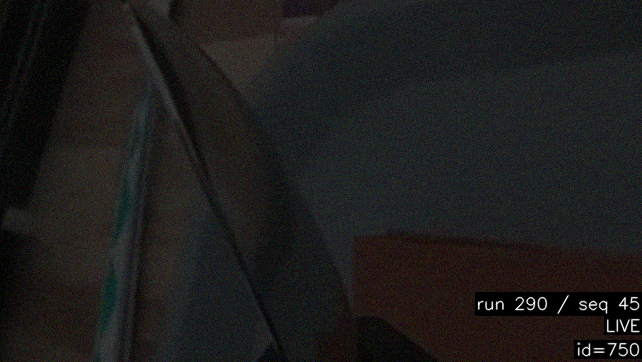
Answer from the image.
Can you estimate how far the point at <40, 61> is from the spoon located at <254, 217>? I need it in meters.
0.364 metres

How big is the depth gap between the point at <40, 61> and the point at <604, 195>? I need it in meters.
0.223 metres

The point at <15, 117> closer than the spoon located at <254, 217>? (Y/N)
N

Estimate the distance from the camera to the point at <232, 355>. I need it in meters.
0.245 metres

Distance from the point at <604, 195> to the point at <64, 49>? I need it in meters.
0.307 metres

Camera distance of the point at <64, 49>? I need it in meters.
0.407 metres

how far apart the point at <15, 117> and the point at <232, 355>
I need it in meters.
0.218 metres

